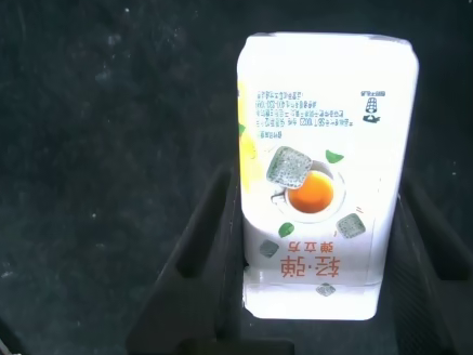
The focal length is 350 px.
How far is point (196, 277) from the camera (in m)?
0.09
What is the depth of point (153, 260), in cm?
14.1
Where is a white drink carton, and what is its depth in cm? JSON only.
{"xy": [327, 82], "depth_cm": 8.9}
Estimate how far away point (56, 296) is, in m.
0.15
